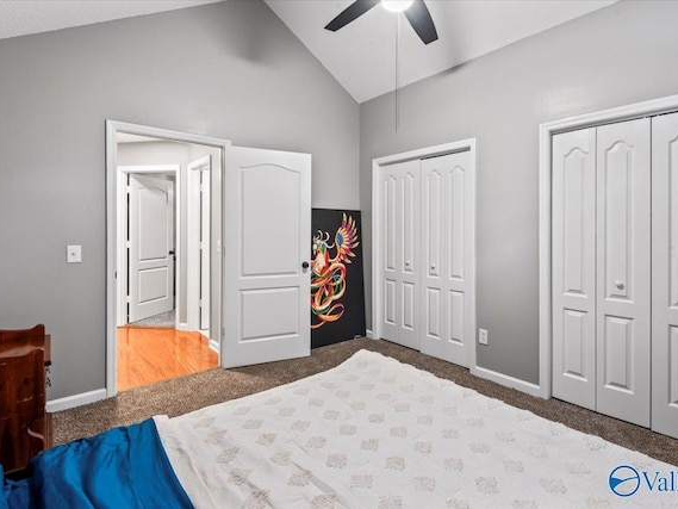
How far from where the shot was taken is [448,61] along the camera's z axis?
3460mm

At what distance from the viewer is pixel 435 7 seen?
3.04 metres

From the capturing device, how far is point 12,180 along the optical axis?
2582mm

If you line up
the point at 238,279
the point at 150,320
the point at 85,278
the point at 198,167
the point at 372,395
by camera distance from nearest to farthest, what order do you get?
the point at 372,395 → the point at 85,278 → the point at 238,279 → the point at 198,167 → the point at 150,320

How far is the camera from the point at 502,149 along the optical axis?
314 cm

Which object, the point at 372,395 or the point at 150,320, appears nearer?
the point at 372,395

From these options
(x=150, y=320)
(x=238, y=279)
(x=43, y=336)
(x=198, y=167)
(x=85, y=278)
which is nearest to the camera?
(x=43, y=336)

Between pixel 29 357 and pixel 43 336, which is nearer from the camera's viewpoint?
pixel 29 357

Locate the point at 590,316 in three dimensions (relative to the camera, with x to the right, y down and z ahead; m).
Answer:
(1.71, 0.42, 2.68)

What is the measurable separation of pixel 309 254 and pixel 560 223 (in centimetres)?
218

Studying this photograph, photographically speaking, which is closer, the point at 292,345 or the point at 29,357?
the point at 29,357

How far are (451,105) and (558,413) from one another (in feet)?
8.44

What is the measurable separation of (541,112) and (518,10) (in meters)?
0.72

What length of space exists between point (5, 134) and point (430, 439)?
3001 millimetres

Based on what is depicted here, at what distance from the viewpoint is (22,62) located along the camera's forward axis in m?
2.60

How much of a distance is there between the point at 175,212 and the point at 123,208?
2.08 ft

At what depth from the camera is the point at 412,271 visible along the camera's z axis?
400 centimetres

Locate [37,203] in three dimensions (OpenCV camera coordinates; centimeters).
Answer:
(-196, -33, 267)

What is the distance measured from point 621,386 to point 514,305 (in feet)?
2.79

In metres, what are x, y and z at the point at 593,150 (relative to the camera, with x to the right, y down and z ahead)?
(1.69, -0.69, 2.62)

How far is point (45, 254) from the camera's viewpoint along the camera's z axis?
8.91ft

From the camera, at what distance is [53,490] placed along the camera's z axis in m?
0.97

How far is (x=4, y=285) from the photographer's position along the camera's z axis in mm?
2576
